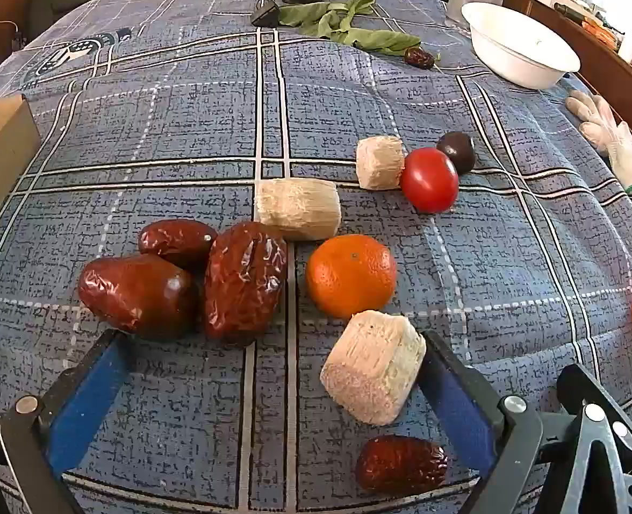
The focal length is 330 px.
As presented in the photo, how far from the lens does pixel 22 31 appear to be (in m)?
0.767

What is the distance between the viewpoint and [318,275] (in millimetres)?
108

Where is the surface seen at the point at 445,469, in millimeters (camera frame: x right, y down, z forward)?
(44, 68, 85)

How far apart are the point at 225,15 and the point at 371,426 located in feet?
1.341

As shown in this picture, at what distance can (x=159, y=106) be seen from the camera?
0.179 meters

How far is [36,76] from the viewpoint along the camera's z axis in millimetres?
216

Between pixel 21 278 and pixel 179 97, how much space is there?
14.7 cm

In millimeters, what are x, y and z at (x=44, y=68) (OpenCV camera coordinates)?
(-297, -210, 229)

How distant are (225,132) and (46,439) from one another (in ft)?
0.557

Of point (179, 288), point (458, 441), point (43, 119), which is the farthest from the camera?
point (43, 119)

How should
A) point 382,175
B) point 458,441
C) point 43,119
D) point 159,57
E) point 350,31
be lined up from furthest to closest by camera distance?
point 350,31
point 159,57
point 43,119
point 382,175
point 458,441

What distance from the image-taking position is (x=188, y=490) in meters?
0.081

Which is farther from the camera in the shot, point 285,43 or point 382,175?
point 285,43

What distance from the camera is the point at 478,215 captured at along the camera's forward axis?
0.159 m

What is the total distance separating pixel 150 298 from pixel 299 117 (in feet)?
0.456

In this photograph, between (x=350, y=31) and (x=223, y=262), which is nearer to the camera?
(x=223, y=262)

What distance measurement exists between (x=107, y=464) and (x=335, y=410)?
0.081 m

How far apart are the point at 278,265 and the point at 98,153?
14.0 centimetres

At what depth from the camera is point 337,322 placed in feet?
0.394

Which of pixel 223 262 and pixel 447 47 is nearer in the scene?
pixel 223 262

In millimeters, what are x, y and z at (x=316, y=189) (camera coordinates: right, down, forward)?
(1, -25, 122)

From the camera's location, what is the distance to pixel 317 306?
123mm

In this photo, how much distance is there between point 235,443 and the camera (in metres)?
0.093
